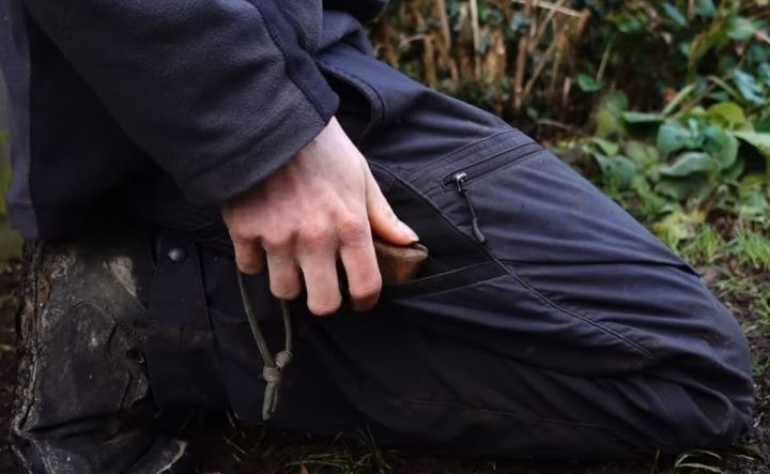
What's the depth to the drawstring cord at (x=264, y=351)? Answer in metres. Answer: The depth is 1.28 m.
